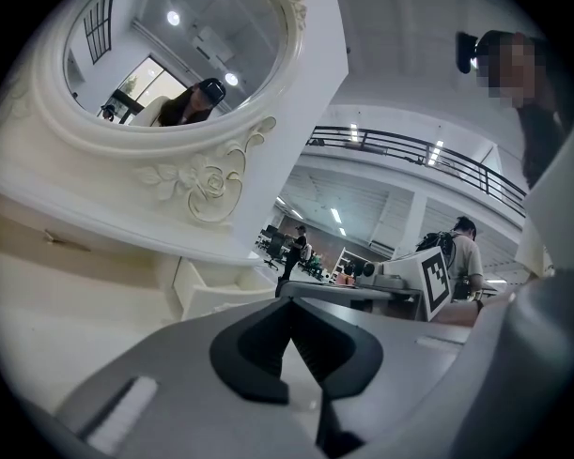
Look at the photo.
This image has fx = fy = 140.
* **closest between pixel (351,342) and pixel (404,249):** pixel (351,342)
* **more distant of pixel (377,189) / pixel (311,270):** pixel (311,270)
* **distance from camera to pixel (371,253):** 4.14 m
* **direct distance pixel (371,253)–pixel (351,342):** 4.95 m
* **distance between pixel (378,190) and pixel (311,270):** 3.73 m
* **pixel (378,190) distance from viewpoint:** 2.26 m
